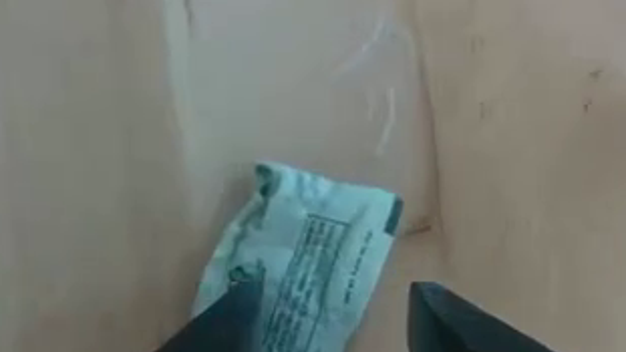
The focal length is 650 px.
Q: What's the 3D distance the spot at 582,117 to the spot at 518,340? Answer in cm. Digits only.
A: 5.7
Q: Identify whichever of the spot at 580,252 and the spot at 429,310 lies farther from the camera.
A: spot at 580,252
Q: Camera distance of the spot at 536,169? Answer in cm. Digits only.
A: 12.2
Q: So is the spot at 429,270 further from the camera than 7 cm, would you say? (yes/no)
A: yes
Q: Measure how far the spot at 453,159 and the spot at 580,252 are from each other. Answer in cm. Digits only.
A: 2.9
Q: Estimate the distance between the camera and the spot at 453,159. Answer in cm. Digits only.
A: 12.1
